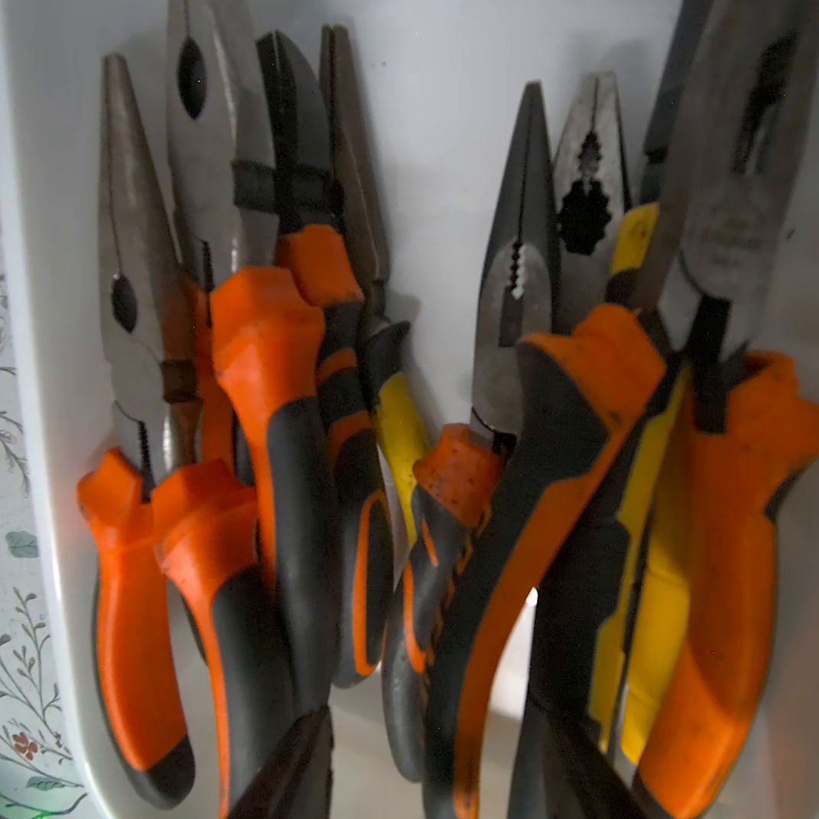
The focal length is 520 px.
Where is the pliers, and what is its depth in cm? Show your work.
Pixel: (457, 472)
Opposite edges: (388, 738), (550, 171)
Apparent span = √((550 − 388)² + (738 − 171)²) = 590 px
Actual span ≈ 13.7 cm
Depth = focal length × actual span / apparent span = 520 × 13.7 / 590 = 12.1 cm
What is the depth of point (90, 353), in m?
0.111
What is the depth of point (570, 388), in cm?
8.5
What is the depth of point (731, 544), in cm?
9.2
